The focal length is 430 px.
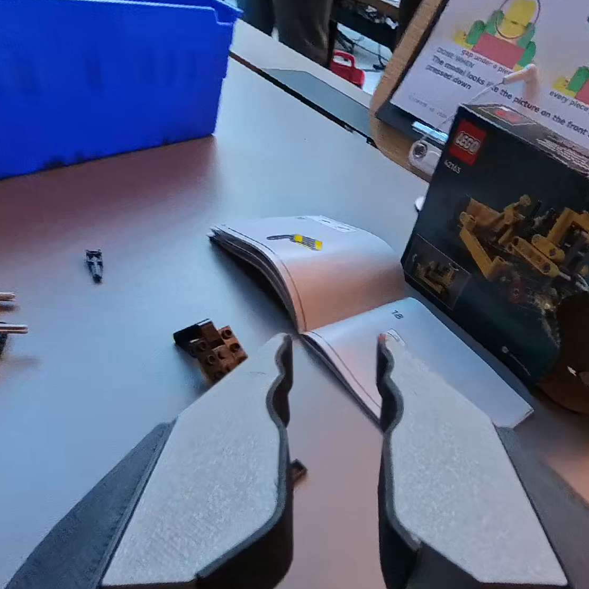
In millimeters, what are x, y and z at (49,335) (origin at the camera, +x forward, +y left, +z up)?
(229, 122, -26)

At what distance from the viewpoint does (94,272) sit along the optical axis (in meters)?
0.269

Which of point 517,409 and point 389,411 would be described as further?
point 517,409

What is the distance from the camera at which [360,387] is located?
0.765 ft

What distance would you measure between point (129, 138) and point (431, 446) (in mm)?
387

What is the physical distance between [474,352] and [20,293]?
0.912 feet

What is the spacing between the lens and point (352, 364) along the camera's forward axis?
0.803 ft

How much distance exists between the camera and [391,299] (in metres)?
0.308

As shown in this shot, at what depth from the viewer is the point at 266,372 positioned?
0.366ft

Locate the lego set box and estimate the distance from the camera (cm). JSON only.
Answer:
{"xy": [560, 251], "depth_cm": 23.6}

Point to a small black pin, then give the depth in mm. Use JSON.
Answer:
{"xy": [94, 263], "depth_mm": 274}

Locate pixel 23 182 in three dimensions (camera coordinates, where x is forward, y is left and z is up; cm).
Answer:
(33.7, 18.3, 6.7)

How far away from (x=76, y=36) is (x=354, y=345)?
26.1 centimetres

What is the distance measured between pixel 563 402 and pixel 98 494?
28.2 centimetres

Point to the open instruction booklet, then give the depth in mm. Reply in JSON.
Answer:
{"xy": [323, 268], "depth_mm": 280}

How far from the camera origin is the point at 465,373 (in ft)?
0.850

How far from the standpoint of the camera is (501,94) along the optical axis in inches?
13.51

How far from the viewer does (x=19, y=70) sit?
307mm
